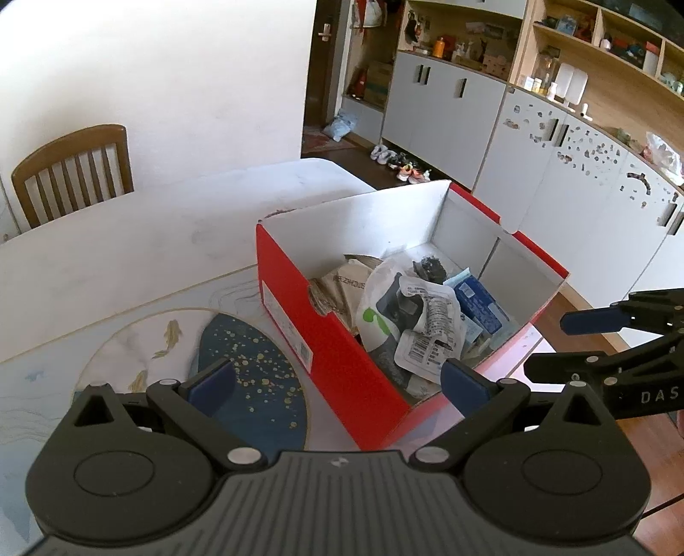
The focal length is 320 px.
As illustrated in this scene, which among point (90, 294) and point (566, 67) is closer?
point (90, 294)

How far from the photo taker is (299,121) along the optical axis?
3.997 feet

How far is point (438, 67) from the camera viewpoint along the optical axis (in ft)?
5.70

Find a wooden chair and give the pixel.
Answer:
(72,171)

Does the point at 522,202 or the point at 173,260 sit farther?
the point at 522,202

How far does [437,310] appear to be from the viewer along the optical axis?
28.0cm

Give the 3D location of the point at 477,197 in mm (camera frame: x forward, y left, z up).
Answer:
(1907, -897, 578)

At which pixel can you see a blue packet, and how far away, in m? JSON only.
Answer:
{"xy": [478, 304], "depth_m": 0.332}

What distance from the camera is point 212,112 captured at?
989mm

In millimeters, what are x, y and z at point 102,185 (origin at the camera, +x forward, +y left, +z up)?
(855, 840, 353)

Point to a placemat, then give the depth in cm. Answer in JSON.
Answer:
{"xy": [247, 376], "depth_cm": 28.3}

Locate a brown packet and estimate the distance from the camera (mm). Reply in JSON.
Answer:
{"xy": [342, 286], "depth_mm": 329}

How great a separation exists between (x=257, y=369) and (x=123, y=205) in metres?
0.40

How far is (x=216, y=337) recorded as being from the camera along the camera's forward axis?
30.7cm

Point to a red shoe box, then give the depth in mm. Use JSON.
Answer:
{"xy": [299, 308], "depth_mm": 254}

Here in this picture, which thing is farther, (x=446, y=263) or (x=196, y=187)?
(x=196, y=187)

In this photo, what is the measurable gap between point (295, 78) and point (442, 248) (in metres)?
1.04

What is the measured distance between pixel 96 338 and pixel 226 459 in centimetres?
32.9

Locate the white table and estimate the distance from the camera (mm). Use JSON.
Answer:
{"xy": [128, 240], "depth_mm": 392}

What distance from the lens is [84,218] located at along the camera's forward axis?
0.41 meters

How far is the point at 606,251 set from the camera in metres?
1.26

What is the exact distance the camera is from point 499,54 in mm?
1534

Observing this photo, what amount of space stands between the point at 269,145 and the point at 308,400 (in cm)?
119.8
